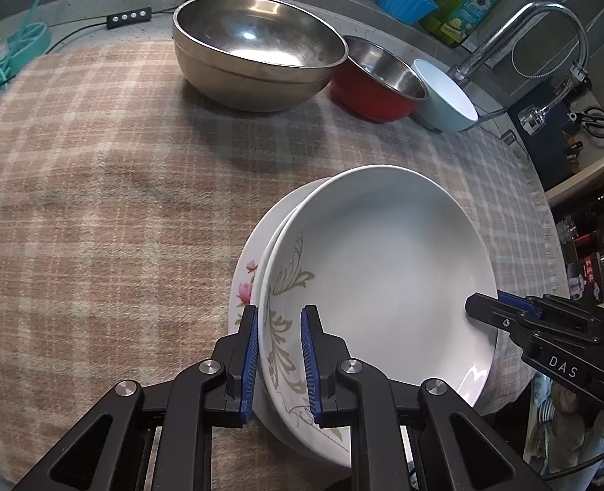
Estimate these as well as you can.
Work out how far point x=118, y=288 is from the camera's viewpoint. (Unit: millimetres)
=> About 141 millimetres from the camera.
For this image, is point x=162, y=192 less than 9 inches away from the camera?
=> yes
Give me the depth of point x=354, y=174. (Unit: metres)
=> Close to 0.141 metres.
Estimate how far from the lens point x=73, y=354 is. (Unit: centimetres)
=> Looks like 11.6 centimetres.
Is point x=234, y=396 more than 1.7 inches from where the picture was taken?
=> yes
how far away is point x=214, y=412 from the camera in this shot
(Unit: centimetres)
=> Close to 6.3 centimetres.
